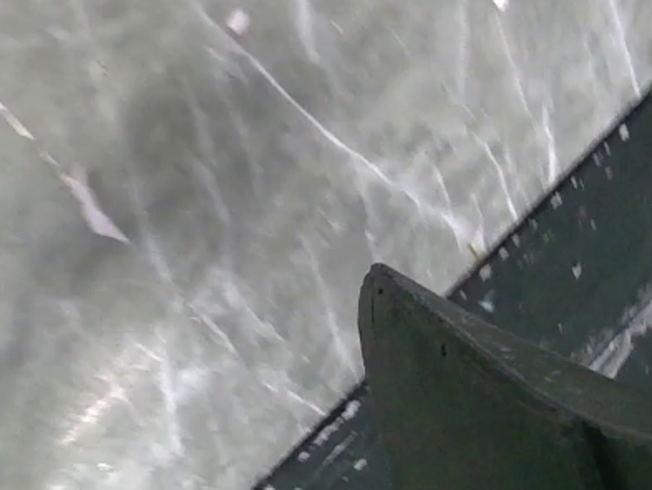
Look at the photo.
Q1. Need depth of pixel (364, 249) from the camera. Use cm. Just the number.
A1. 28.5

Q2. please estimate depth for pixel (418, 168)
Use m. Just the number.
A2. 0.289

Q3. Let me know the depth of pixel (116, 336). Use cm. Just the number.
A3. 25.3

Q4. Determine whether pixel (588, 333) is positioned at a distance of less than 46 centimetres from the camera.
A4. Yes

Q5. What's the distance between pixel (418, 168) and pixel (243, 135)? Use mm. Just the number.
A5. 72

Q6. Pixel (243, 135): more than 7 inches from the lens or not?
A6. Yes

